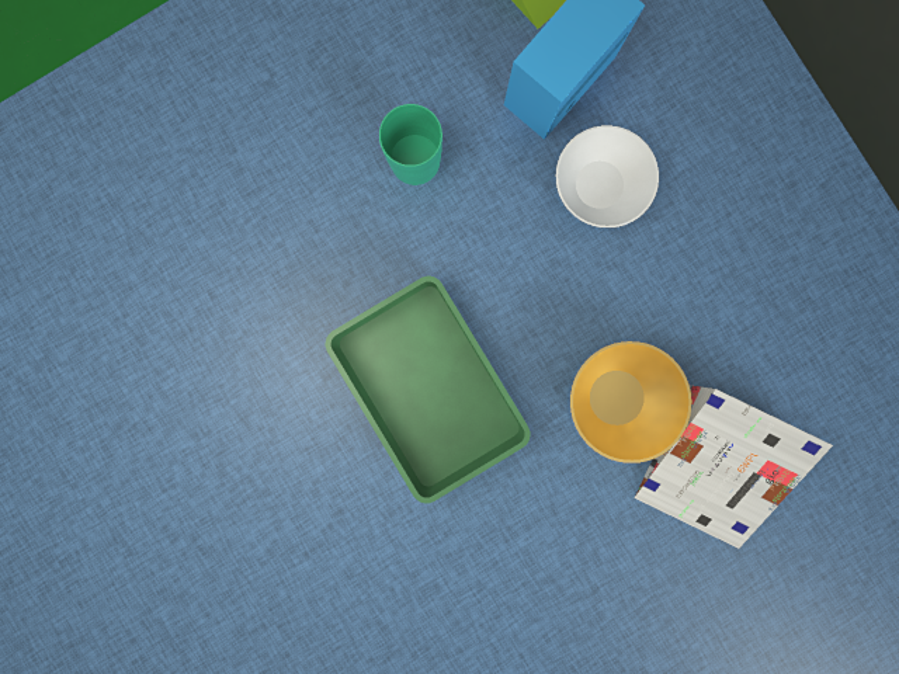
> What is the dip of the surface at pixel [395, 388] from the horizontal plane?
0°
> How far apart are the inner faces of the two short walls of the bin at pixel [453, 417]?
15.8 centimeters
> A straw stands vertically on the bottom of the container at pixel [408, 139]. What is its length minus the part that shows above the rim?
5.0 centimeters
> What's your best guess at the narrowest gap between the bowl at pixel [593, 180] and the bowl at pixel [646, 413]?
10.1 centimeters
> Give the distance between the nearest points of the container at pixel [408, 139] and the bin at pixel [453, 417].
8.9 centimeters
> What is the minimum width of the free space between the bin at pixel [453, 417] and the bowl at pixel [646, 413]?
3.7 centimeters
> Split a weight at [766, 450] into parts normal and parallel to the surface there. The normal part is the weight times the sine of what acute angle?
67°
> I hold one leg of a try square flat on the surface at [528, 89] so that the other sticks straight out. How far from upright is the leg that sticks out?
90°
